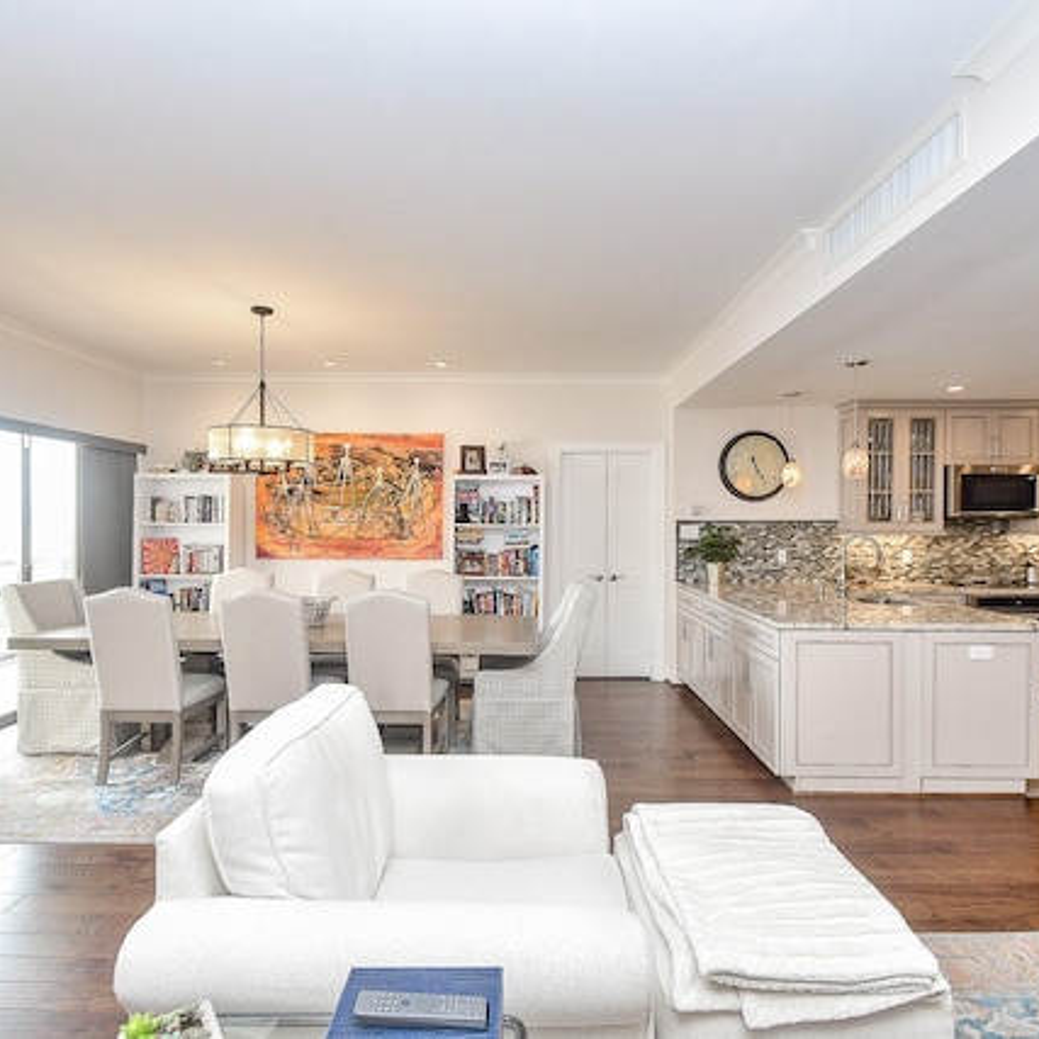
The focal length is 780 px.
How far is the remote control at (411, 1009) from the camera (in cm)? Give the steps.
Edges: (352, 1007), (488, 1013)
Physical size parallel to the image plane ≈ 18.7 cm
Size in pixels = √((488 − 352)² + (1013 − 1007)²) = 136 px
Depth = focal length × physical size / size in pixels = 780 × 18.7 / 136 = 107.2 cm
